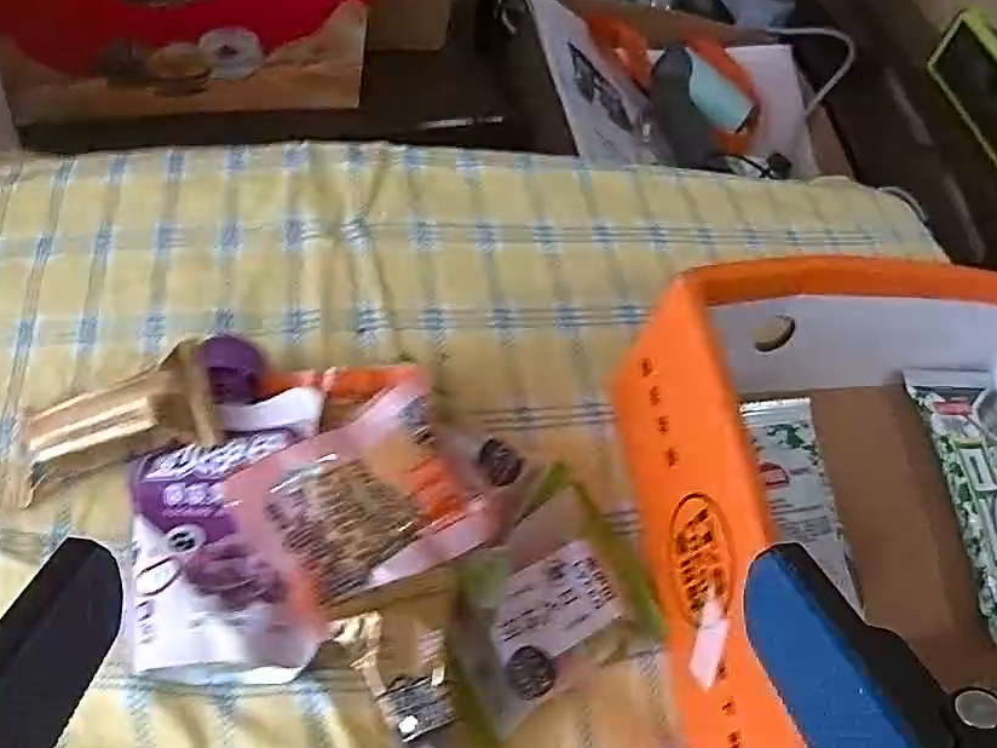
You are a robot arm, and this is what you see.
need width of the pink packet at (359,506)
~6.4 cm
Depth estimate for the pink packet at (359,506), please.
~22.5 cm
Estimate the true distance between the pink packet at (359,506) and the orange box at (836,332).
~21.3 cm
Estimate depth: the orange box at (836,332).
~28.8 cm
